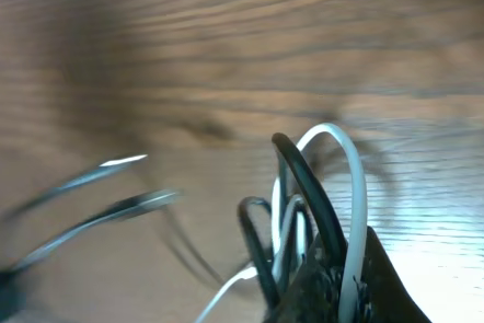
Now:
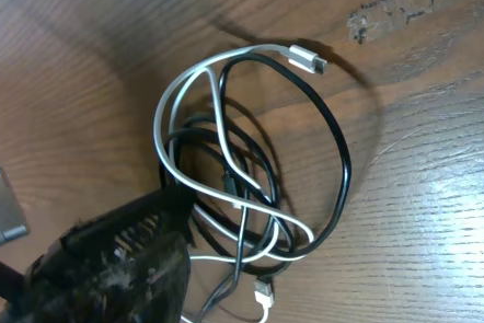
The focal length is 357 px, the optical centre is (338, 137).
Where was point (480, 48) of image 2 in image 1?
out of view
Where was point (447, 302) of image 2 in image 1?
out of view
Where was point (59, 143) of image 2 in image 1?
[59, 77]
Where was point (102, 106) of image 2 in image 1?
[166, 43]
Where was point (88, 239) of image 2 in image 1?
moved
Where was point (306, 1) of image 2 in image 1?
out of view
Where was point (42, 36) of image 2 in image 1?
out of view
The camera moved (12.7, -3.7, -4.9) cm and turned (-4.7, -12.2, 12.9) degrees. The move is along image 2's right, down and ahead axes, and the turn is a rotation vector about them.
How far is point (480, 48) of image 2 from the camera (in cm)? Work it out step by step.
In image 1: out of view, so can't triangulate
Estimated depth: about 14.8 cm
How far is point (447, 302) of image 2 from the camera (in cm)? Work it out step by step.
In image 1: out of view, so can't triangulate
Estimated depth: about 20.0 cm
